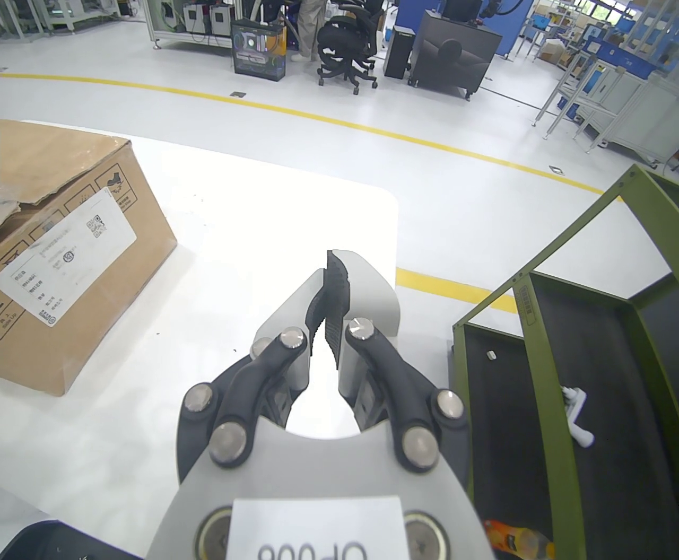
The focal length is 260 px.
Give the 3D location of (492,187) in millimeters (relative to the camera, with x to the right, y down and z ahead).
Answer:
(1193, -614, 1805)

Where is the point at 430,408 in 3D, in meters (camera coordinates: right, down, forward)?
(0.028, 0.038, 0.069)

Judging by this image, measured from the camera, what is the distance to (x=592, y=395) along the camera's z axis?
512 millimetres

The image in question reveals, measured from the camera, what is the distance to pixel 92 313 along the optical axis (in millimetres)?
272

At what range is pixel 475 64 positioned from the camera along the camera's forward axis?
101.48 inches

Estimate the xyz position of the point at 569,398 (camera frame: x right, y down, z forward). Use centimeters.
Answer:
(50.6, 26.6, 49.1)

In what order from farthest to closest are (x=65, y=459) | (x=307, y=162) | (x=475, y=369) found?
(x=307, y=162) > (x=475, y=369) > (x=65, y=459)

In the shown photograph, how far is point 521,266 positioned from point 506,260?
88 millimetres

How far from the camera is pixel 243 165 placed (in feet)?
1.749

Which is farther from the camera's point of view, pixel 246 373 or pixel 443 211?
pixel 443 211

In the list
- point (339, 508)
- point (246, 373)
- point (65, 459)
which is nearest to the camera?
point (339, 508)

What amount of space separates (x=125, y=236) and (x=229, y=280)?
5.20 inches

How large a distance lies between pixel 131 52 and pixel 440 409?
4.092 metres

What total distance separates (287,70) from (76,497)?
3.397m

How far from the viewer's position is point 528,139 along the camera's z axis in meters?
2.445

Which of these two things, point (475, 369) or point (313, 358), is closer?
point (313, 358)

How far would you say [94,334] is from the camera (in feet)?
0.923

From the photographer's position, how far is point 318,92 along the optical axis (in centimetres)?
241.0

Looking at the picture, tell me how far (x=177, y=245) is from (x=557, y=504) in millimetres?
773

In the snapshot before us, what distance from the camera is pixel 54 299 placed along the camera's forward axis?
22.6 cm

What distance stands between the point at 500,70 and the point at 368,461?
5861mm

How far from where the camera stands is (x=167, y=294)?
343 mm

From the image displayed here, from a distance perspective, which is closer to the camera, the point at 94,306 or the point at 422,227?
the point at 94,306
